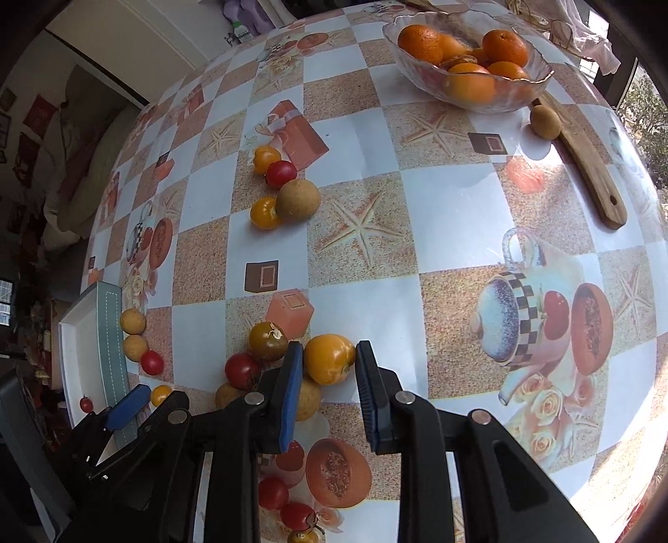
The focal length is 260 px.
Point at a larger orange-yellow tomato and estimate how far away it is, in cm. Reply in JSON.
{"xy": [329, 358], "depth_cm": 10.9}
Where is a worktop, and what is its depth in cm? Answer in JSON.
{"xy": [439, 201], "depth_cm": 13.2}
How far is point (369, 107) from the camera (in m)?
0.160
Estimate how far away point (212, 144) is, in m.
0.214
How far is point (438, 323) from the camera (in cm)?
12.2
